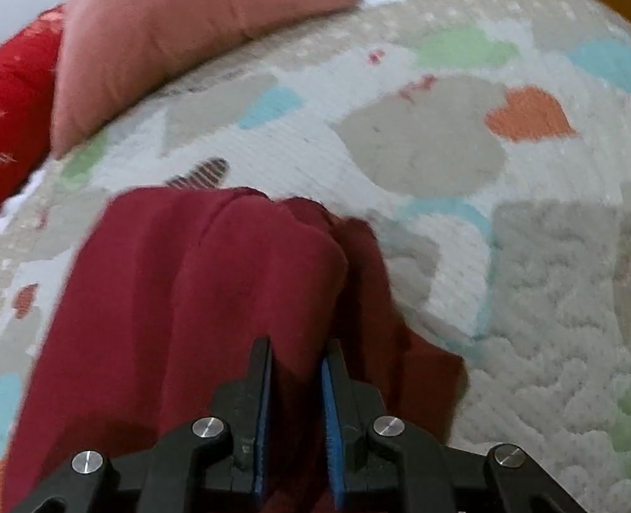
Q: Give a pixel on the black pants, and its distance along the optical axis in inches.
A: not in frame
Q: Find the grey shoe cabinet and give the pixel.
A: not in frame
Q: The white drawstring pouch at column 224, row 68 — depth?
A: not in view
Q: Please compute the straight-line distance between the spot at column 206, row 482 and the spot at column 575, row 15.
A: 17.2 in
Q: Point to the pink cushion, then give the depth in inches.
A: column 189, row 9, 14.2 in
